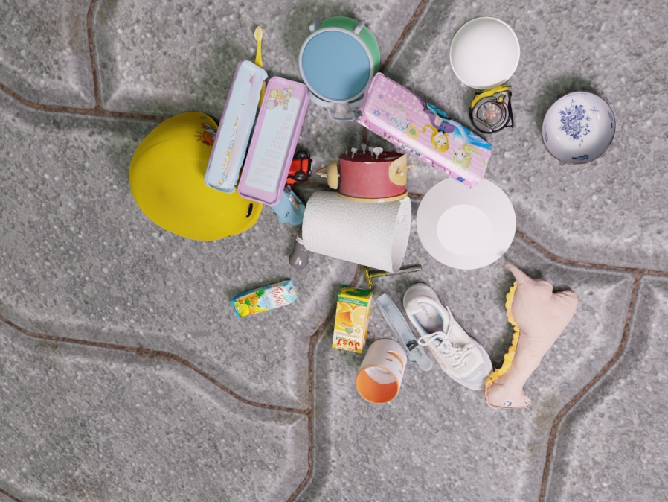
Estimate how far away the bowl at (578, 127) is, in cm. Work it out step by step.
Edge pixels: (541, 127), (615, 127)
Real span ≈ 11.7 cm
Apparent span = 615 - 541 = 74 px
Focal length ≈ 680 px
Distance = focal length × real span / apparent span = 680 × 11.7 / 74 = 107.5 cm
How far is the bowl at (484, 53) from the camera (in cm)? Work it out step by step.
Edge pixels: (484, 16), (484, 89)
Real span ≈ 11.4 cm
Apparent span = 89 - 16 = 73 px
Distance = focal length × real span / apparent span = 680 × 11.4 / 73 = 106.2 cm
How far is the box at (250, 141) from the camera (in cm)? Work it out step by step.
Edge pixels: (279, 76), (244, 198)
Real span ≈ 20.9 cm
Apparent span = √((279 - 244)² + (198 - 76)²) = 127 px
Distance = focal length × real span / apparent span = 680 × 20.9 / 127 = 111.9 cm
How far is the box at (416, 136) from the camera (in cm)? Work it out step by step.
Edge pixels: (364, 96), (486, 171)
Real span ≈ 23.1 cm
Apparent span = √((486 - 364)² + (171 - 96)²) = 143 px
Distance = focal length × real span / apparent span = 680 × 23.1 / 143 = 109.8 cm
